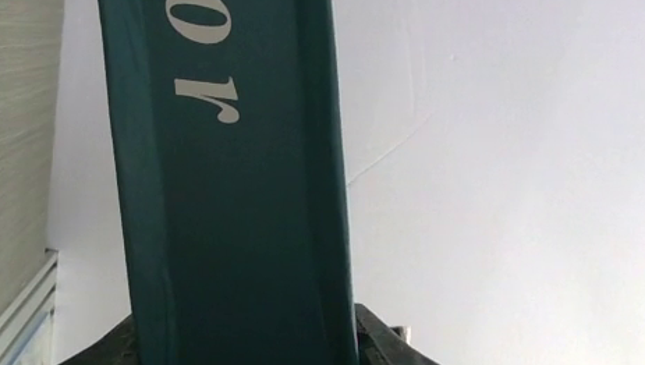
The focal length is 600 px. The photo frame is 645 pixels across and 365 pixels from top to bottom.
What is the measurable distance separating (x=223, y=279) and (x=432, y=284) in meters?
0.633

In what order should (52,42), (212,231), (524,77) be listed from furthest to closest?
1. (524,77)
2. (52,42)
3. (212,231)

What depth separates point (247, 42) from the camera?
104mm

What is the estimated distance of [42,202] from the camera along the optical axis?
56.3 cm

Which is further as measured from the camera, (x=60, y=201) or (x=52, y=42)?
(x=60, y=201)

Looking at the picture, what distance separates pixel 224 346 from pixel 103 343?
2.5cm

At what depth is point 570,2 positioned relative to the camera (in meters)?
0.645

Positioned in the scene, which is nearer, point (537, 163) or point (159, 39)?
point (159, 39)

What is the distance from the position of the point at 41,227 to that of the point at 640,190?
649 mm

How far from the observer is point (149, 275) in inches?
3.87

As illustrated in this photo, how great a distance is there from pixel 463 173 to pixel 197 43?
1.970 feet

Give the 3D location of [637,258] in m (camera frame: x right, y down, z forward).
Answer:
(0.364, 0.090, 0.730)

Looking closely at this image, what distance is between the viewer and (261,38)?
0.104 metres

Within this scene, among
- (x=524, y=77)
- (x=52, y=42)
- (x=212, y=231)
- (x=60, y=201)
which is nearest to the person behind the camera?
(x=212, y=231)

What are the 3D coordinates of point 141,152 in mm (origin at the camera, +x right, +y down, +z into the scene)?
(-30, -5, 99)

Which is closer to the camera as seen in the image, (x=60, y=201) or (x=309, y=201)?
(x=309, y=201)

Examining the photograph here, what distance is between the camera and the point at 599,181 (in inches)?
27.51

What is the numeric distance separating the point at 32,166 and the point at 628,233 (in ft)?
2.120

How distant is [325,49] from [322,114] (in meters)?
0.011

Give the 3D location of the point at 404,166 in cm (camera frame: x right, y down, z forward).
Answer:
(8.7, -1.6, 66.7)

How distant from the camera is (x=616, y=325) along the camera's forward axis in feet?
2.467

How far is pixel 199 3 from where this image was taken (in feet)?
0.336

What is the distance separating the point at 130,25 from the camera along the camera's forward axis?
100mm
